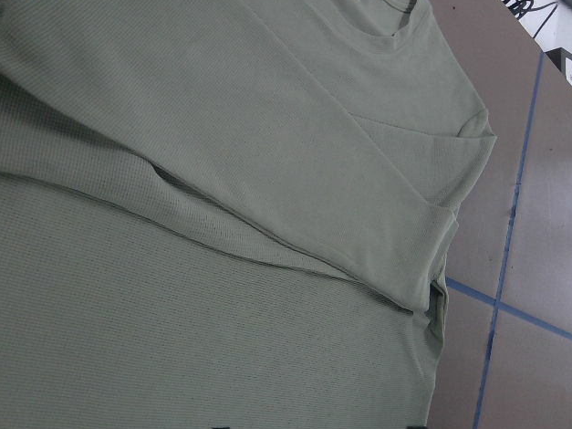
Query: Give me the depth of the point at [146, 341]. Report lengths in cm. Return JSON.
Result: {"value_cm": 30.1}
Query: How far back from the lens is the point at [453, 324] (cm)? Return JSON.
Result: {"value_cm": 51.0}
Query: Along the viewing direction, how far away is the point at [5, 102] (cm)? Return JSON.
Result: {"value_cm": 25.5}
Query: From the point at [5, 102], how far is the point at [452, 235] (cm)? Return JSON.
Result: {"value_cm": 44.0}
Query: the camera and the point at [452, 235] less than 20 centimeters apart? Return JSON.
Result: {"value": false}
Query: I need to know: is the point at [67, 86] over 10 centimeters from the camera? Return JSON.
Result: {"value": true}
